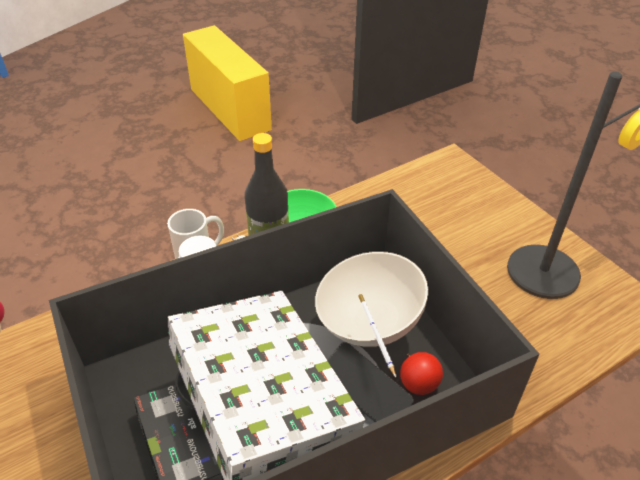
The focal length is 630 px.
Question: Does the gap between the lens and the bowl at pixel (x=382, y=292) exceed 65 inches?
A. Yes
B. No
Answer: B

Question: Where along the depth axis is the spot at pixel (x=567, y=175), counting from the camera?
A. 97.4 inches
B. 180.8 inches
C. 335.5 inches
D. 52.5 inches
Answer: A

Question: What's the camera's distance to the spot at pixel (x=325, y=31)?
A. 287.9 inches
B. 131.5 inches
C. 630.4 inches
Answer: B

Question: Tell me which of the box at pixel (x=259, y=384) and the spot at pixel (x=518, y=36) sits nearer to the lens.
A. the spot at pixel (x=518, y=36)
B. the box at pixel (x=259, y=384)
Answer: B

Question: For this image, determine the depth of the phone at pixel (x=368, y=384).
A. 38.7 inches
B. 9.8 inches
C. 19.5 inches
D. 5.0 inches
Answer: A

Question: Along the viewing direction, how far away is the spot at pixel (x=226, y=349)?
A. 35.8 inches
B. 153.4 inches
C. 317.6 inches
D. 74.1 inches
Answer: A

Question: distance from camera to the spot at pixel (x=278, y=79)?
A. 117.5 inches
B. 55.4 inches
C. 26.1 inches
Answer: A

